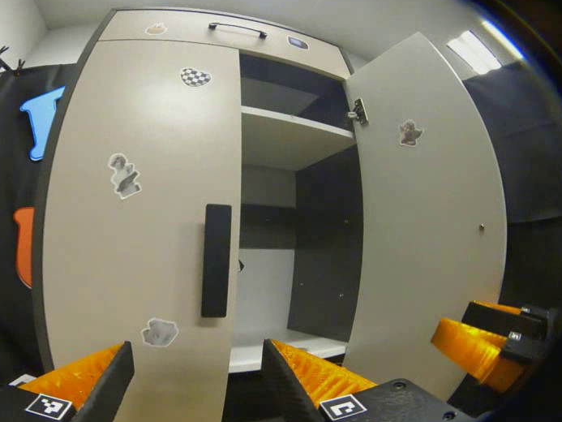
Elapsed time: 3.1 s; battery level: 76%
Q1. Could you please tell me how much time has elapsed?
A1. 3.1 seconds

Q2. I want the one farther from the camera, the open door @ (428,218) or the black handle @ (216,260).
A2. The open door.

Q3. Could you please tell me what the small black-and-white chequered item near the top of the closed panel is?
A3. It appears to be a sticker with a chequered pattern.

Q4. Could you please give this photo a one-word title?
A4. Cupboard

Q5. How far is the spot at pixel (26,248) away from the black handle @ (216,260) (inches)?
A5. 22.0in.

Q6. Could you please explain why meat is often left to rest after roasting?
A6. Resting lets the juices settle back through the meat, so it stays moister when it is carved.

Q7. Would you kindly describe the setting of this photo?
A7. It is an indoor space with dark coverings hanging behind the furniture and a lit ceiling light above.

